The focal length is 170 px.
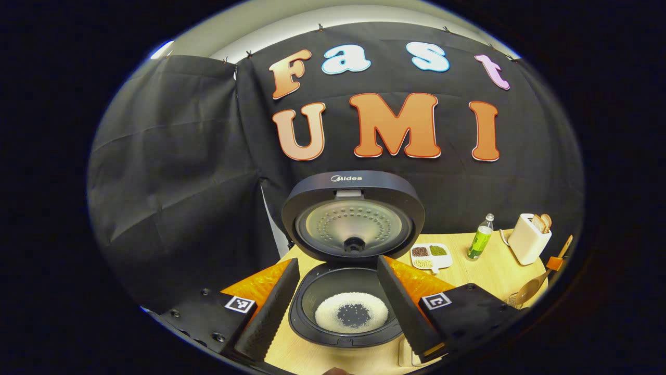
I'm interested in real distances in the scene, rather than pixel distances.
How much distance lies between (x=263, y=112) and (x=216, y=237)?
2.837 ft

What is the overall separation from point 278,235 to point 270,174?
0.570 meters

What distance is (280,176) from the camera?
1.019 m

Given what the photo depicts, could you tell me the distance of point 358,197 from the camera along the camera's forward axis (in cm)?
20.3

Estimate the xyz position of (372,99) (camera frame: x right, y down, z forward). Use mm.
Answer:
(163, -423, 592)

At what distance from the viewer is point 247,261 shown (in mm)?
888

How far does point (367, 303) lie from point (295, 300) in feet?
0.592

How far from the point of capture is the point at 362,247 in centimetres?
30.9

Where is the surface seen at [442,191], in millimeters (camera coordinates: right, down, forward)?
(462, 16, 598)

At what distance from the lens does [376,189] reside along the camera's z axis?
0.624 ft

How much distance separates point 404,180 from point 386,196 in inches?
1.67

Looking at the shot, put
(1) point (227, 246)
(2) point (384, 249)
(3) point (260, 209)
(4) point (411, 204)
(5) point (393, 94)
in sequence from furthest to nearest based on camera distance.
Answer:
(3) point (260, 209)
(1) point (227, 246)
(5) point (393, 94)
(2) point (384, 249)
(4) point (411, 204)

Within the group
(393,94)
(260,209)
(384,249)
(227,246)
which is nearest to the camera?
(384,249)

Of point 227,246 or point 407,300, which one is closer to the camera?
point 407,300

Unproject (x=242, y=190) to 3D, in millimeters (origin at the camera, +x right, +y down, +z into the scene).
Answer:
(-543, 13, 891)

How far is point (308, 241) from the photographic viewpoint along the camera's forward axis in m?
0.322

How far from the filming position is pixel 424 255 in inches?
20.15

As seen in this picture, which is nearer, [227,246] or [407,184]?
[407,184]

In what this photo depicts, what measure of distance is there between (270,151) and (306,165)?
12.07 inches

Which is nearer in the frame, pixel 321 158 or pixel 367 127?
pixel 367 127

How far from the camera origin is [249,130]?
2.948ft

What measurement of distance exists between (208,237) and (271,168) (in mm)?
610

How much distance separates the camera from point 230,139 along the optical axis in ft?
2.629
